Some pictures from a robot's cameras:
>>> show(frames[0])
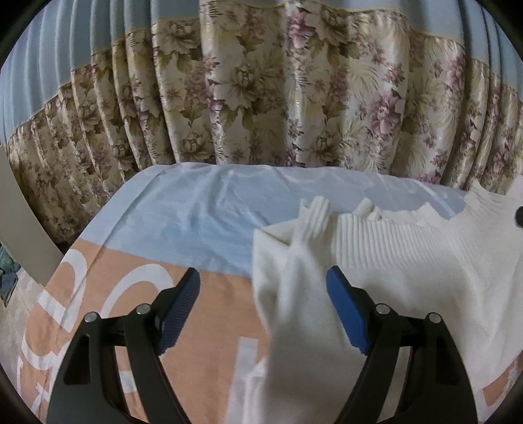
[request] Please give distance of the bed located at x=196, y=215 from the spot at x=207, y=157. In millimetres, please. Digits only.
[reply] 429
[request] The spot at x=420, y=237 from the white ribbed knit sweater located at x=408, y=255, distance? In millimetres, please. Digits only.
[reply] 44
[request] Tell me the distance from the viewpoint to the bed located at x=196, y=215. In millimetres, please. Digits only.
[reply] 273
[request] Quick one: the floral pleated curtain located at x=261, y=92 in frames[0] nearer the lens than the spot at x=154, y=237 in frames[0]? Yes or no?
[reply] no
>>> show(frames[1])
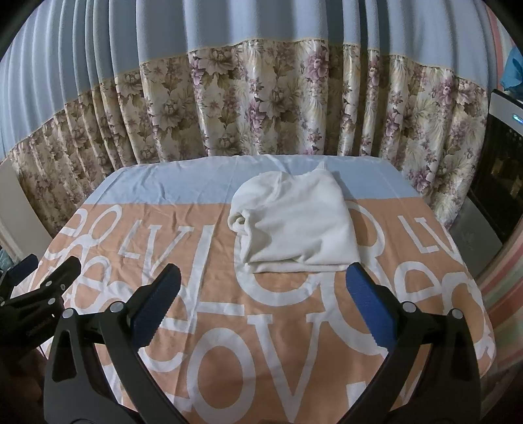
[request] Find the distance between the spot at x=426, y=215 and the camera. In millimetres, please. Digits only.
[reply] 367
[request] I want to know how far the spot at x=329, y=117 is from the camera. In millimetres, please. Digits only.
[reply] 692
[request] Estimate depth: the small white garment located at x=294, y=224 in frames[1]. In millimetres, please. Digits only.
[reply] 318
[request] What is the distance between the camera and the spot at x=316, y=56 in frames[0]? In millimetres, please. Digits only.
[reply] 361
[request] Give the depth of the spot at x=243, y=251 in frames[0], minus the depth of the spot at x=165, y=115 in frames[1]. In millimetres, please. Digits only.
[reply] -472
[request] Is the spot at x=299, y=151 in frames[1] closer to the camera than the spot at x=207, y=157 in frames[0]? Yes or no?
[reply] no
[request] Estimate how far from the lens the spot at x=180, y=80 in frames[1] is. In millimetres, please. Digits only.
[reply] 679
